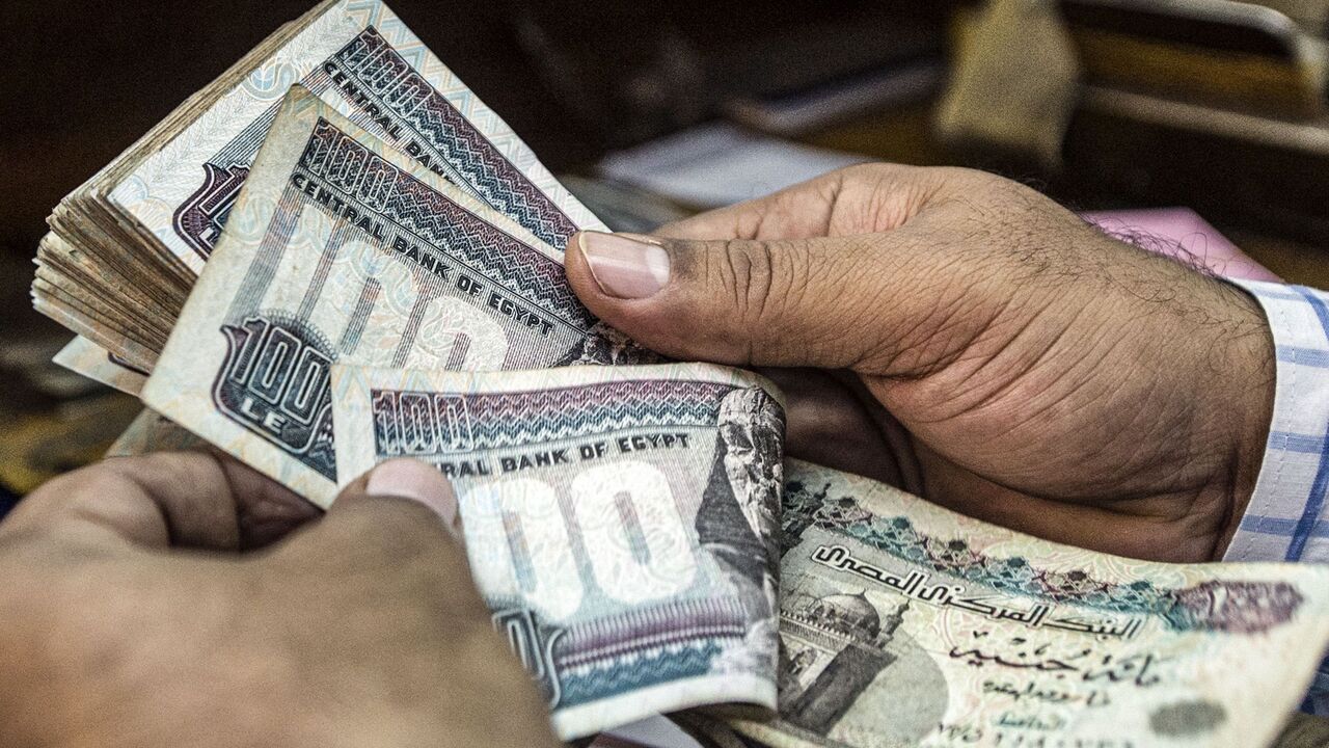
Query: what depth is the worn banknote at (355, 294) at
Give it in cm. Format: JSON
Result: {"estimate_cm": 27.9}
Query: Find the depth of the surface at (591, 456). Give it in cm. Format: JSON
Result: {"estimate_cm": 27.9}
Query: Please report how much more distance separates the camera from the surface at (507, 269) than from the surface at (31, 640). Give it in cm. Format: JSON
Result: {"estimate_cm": 9.6}
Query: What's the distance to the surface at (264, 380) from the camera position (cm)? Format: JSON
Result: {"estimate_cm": 25.8}
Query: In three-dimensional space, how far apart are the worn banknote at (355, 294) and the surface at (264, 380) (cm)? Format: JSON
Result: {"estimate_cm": 3.0}
